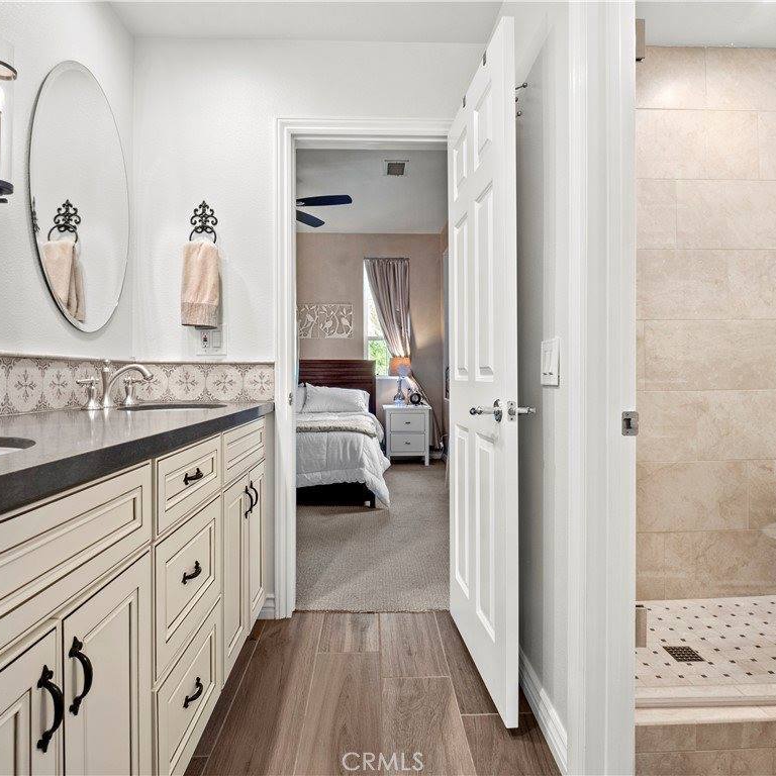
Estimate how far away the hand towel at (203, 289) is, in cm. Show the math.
Endpoints: (201, 240), (200, 328)
Real size ~ 35.4 cm
Size in pixels = sqrt((201 - 200)**2 + (328 - 240)**2) = 88 px
Focal length ~ 480 px
Distance = focal length * real size / size in pixels = 480 * 35.4 / 88 = 193.1 cm
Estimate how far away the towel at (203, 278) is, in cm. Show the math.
Endpoints: (203, 240), (199, 328)
Real size ~ 35.6 cm
Size in pixels = sqrt((203 - 199)**2 + (328 - 240)**2) = 88 px
Distance = focal length * real size / size in pixels = 480 * 35.6 / 88 = 194.2 cm
